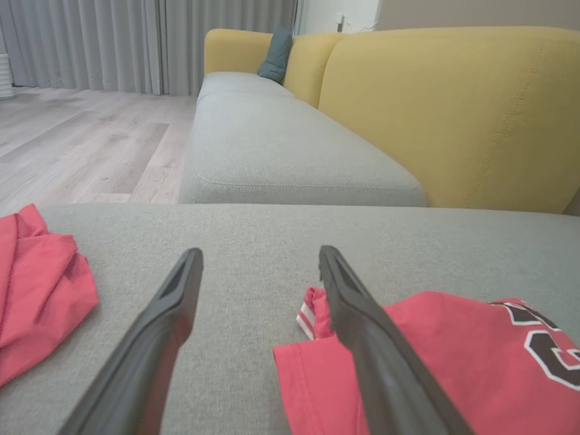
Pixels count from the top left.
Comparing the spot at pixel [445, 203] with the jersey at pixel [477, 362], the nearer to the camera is the jersey at pixel [477, 362].
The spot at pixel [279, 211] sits 0.43 m from the camera.
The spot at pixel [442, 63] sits 0.76 m from the camera.
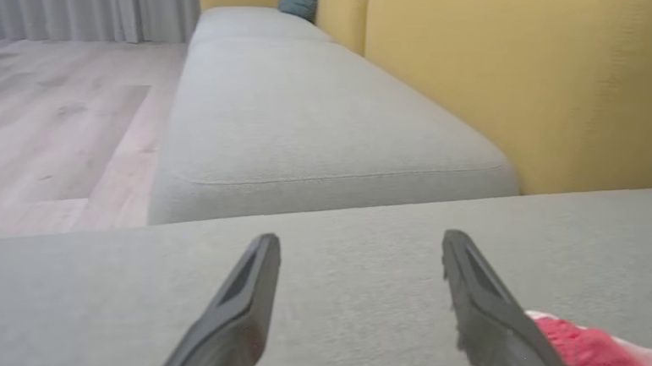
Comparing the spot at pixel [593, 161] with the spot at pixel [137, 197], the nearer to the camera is the spot at pixel [593, 161].
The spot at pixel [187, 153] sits 0.60 m from the camera.
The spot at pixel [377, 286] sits 0.30 m from the camera.
